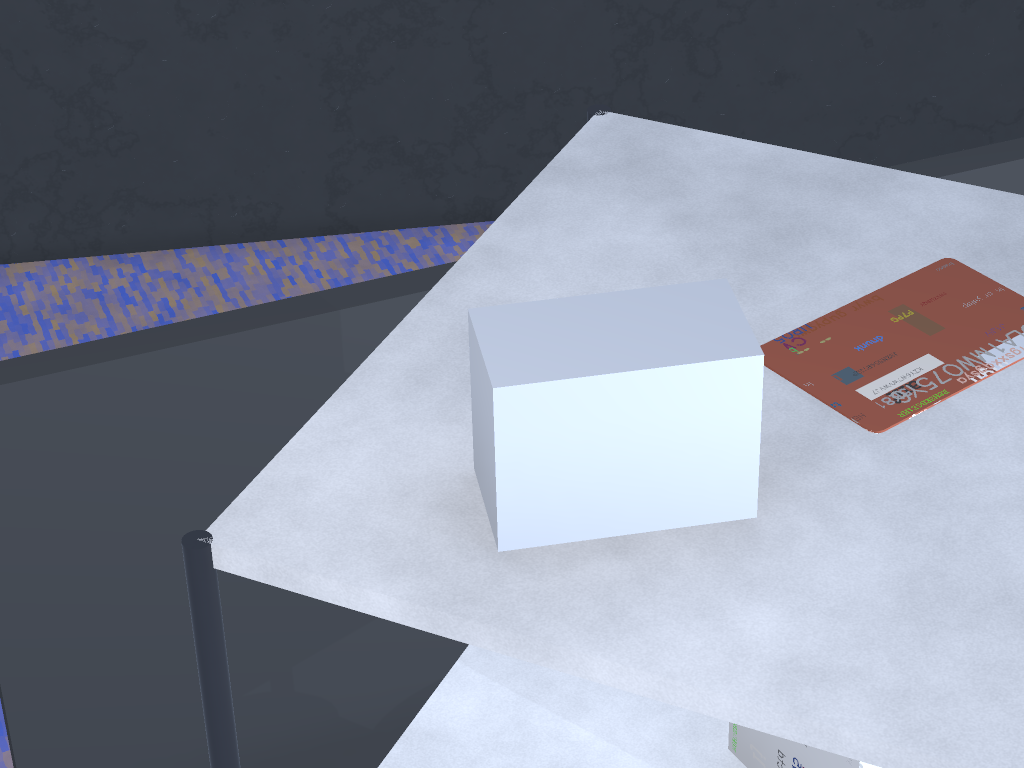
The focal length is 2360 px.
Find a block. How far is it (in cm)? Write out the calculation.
Location: (615, 413)
Endpoints: (473, 431), (761, 397)
Size in the image = sqrt((761 - 473)^2 + (431 - 397)^2) = 290 px
Real size ≈ 7.9 cm
Distance = focal length * real size / size in the image = 2360 * 7.9 / 290 = 64.3 cm
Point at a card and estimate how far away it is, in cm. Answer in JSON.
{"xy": [904, 345], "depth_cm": 70.3}
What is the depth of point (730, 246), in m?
0.754
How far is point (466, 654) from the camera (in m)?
0.832
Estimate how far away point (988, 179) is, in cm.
123.0
